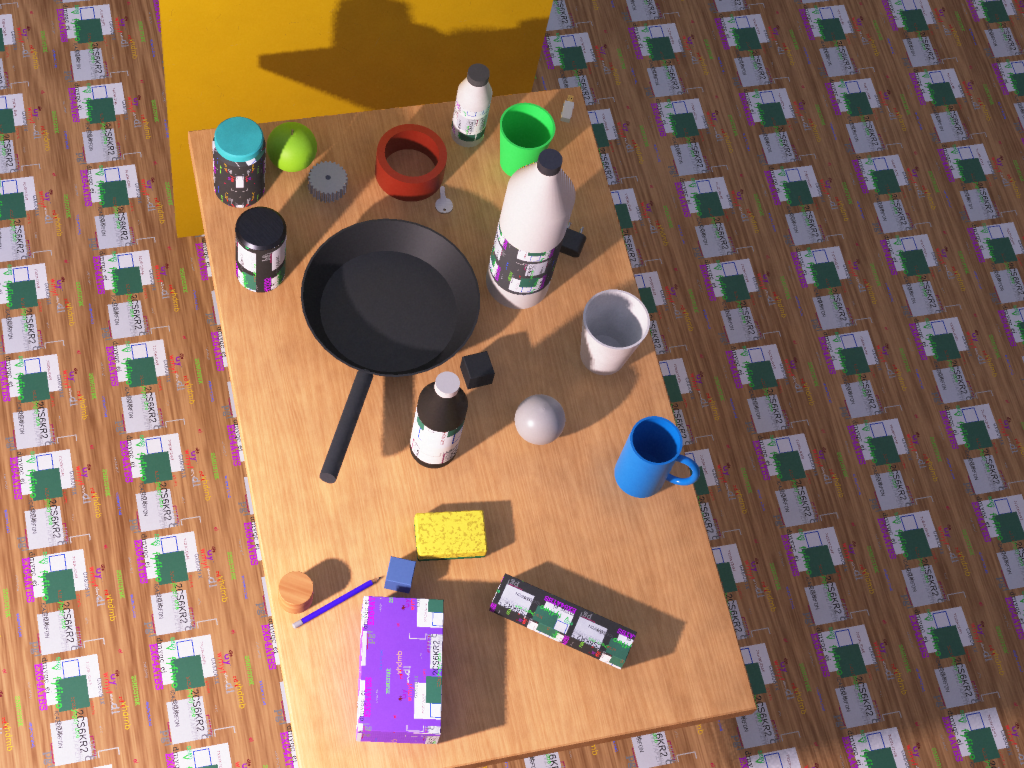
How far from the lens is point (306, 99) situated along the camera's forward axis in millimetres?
2852

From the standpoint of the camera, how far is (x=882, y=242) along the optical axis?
3.334m

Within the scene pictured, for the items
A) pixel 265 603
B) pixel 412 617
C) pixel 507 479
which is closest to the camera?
pixel 412 617

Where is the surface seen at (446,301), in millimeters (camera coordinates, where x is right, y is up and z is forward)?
(-89, 113, 2451)

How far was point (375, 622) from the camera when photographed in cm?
219.1

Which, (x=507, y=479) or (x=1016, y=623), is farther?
(x=1016, y=623)

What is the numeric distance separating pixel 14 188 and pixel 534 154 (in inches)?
44.08

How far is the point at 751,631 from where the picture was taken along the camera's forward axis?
296.7 centimetres

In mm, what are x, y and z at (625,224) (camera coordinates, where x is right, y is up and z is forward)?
(207, 291, 3278)

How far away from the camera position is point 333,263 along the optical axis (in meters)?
2.441

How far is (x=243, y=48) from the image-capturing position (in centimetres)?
269.5

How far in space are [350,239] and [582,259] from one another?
0.327 meters

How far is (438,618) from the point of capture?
2.203m

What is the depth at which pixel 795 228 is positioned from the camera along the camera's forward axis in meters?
3.322

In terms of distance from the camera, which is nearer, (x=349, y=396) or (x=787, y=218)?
(x=349, y=396)

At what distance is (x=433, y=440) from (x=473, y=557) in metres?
0.161

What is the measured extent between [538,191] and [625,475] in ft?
1.277
